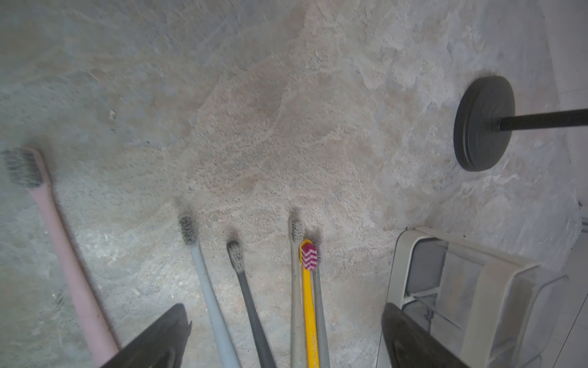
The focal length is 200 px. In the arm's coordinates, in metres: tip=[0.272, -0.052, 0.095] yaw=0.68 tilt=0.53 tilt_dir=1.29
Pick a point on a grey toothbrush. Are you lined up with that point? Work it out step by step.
Grey toothbrush: pixel (233, 248)
Where the gripper would land: (242, 241)
Error right in the image ~ -0.009 m
Error up in the image ~ 0.001 m
Image right, in the arm's axes = (cos(yaw), sin(yaw)) = (cos(0.68), sin(0.68)) = (0.778, 0.629)
Image up, in the arm's axes = (-sin(yaw), cos(yaw)) = (-0.629, 0.778)
Move = error right * image right + error up * image up = -0.009 * (0.778, 0.629) + 0.001 * (-0.629, 0.778) = (-0.008, -0.005) m
New position = tip + move = (0.272, -0.052) + (-0.008, -0.005) = (0.264, -0.057) m
Distance to move = sqrt((-0.008)**2 + (-0.005)**2) = 0.009 m
Lined up (within 0.02 m)? 0.009 < 0.02, so yes
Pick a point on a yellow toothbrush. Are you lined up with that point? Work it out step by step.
Yellow toothbrush: pixel (309, 254)
Where the gripper would land: (242, 241)
Error right in the image ~ 0.053 m
Error up in the image ~ -0.015 m
Image right, in the arm's axes = (cos(yaw), sin(yaw)) = (cos(0.68), sin(0.68)) = (0.778, 0.629)
Image up, in the arm's axes = (-sin(yaw), cos(yaw)) = (-0.629, 0.778)
Move = error right * image right + error up * image up = 0.053 * (0.778, 0.629) + (-0.015) * (-0.629, 0.778) = (0.051, 0.022) m
New position = tip + move = (0.272, -0.052) + (0.051, 0.022) = (0.323, -0.030) m
Distance to move = sqrt(0.051**2 + 0.022**2) = 0.056 m
Lined up (within 0.02 m)? 0.056 >= 0.02, so no
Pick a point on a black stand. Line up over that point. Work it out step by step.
Black stand: pixel (487, 120)
Where the gripper would land: (242, 241)
Error right in the image ~ 0.304 m
Error up in the image ~ 0.104 m
Image right, in the arm's axes = (cos(yaw), sin(yaw)) = (cos(0.68), sin(0.68)) = (0.778, 0.629)
Image up, in the arm's axes = (-sin(yaw), cos(yaw)) = (-0.629, 0.778)
Move = error right * image right + error up * image up = 0.304 * (0.778, 0.629) + 0.104 * (-0.629, 0.778) = (0.171, 0.272) m
New position = tip + move = (0.272, -0.052) + (0.171, 0.272) = (0.443, 0.220) m
Distance to move = sqrt(0.171**2 + 0.272**2) = 0.321 m
Lined up before the move (within 0.02 m)? 0.321 >= 0.02, so no
